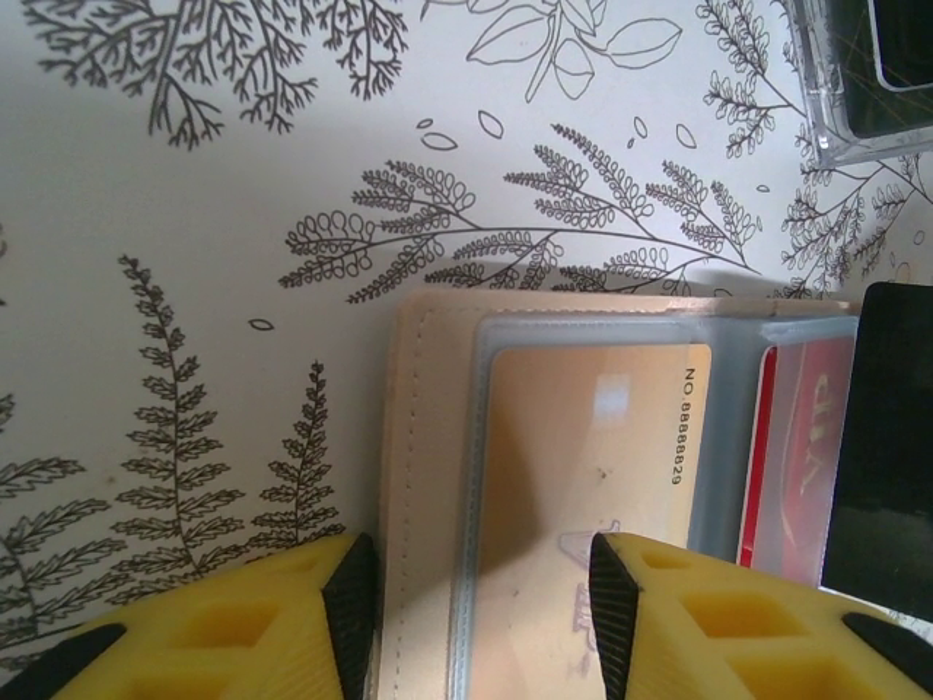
| TCP line-up move for the orange-yellow credit card at x=594, y=429 | 20 millimeters to the right and 14 millimeters up |
| fingertip plane to the black card at x=879, y=547 | 42 millimeters |
| claw tip to the red credit card at x=805, y=378 distance | 90 millimeters |
| left/right shift for the black card at x=879, y=547 | 106 millimeters to the right |
| end effector to the orange-yellow credit card at x=594, y=429 axial | 17 millimeters |
